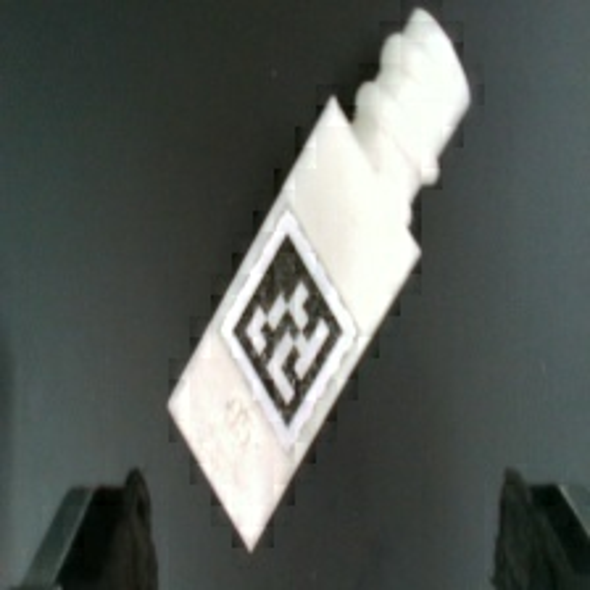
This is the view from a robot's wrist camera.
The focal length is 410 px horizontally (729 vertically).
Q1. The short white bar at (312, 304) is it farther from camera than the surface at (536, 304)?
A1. no

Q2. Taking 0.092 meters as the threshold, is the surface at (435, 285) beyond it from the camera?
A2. yes

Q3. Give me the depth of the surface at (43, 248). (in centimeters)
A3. approximately 13.8 centimeters

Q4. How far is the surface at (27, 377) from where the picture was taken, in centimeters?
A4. approximately 14.1 centimeters

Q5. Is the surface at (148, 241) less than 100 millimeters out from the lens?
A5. no

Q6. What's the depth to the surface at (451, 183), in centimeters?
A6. approximately 12.6 centimeters

